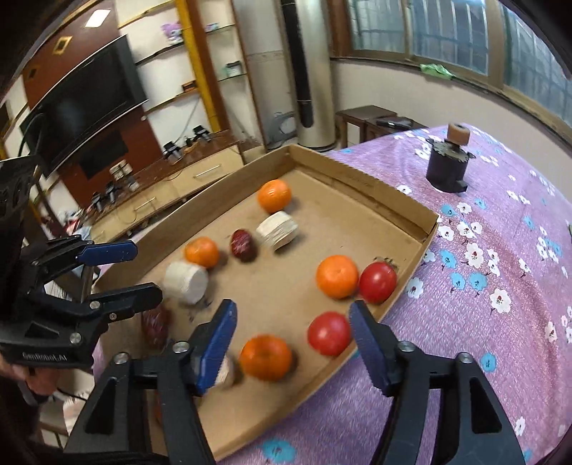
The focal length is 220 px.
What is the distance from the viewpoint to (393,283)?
15.2 cm

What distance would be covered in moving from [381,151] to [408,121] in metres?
1.15

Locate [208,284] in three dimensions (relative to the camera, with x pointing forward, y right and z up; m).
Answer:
(0.192, -0.077, -0.036)

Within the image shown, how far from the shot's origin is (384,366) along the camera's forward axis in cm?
6.6

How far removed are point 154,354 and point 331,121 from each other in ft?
6.61

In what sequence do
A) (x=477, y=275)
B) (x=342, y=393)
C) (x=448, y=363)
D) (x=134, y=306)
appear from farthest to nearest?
1. (x=477, y=275)
2. (x=342, y=393)
3. (x=134, y=306)
4. (x=448, y=363)

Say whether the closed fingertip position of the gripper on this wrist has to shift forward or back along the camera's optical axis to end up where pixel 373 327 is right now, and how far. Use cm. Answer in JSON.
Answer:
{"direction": "back", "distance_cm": 4.3}

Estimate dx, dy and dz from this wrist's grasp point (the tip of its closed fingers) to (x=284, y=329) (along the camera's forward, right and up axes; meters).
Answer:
(0.033, -0.007, -0.028)

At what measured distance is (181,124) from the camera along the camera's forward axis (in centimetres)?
153.5

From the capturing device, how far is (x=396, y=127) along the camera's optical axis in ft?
3.39

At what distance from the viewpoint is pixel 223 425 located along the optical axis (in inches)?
4.62

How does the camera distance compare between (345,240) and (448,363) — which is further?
(345,240)

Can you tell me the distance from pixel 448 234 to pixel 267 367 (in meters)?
0.22

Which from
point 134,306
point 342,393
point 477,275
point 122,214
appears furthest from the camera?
point 122,214

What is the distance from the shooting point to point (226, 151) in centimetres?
151.2

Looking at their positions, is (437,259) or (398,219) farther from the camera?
(398,219)

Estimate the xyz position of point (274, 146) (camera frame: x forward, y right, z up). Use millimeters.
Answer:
(2033, -178, 997)

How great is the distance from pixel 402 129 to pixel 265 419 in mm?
1368

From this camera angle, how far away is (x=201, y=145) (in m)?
1.61

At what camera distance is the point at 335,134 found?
186.0 centimetres

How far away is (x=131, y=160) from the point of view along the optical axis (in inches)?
58.35

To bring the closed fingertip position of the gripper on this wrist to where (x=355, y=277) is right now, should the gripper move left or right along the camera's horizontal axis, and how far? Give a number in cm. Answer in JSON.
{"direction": "right", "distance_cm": 4.7}

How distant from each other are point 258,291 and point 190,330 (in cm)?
7.0

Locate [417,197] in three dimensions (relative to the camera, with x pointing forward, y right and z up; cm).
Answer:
(23.6, 15.5, 5.9)

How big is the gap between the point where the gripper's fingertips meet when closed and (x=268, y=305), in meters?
0.05

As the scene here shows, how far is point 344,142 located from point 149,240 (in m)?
1.54

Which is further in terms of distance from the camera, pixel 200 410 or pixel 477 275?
pixel 477 275
